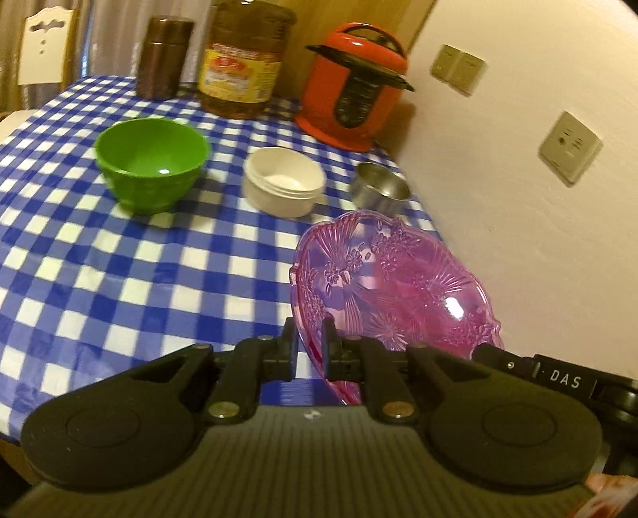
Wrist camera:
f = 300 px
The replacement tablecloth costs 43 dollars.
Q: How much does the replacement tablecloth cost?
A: 43 dollars
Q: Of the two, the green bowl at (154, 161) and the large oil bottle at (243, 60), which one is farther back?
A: the large oil bottle
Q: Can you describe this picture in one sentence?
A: A black robot gripper reaches over a table with a blue and white checkered cloth, where bowls, a metal cup, a large jar, a dark brown container and an orange-red cooker-shaped item stand near a pale wall.
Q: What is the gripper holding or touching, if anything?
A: A pink see-through plate or bowl
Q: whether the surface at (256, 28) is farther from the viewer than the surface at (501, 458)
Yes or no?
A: yes
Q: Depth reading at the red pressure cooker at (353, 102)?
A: approx. 21.5 in
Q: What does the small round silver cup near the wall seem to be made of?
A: Shiny metal
